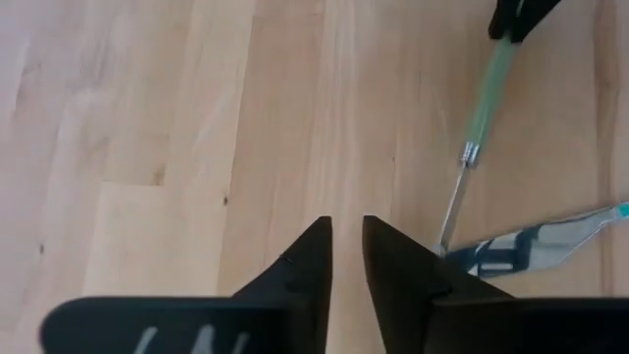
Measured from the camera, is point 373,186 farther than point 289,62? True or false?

False

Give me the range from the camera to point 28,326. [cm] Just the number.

20.4

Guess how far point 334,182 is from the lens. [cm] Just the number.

17.7

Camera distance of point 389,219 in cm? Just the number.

16.6

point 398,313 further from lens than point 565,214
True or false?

False

